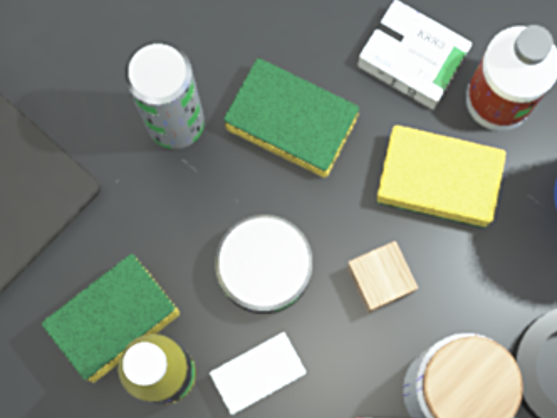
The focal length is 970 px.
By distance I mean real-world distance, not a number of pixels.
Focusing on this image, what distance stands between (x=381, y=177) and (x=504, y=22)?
20.0cm

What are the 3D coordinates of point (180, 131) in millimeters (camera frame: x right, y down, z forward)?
(-86, -68, 857)

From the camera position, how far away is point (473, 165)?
0.87 meters

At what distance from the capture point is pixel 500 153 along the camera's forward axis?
870 mm

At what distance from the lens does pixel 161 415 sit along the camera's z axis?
2.796 ft

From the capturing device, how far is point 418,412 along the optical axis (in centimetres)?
78.4

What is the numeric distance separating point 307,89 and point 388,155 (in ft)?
0.32

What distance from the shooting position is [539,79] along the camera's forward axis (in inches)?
31.72

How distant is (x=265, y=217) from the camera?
0.86 m

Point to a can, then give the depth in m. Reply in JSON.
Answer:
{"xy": [165, 94], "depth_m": 0.777}

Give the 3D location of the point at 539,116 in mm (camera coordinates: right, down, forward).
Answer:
(249, -88, 911)

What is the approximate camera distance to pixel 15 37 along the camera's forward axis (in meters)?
0.93

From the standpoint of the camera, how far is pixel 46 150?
895 mm
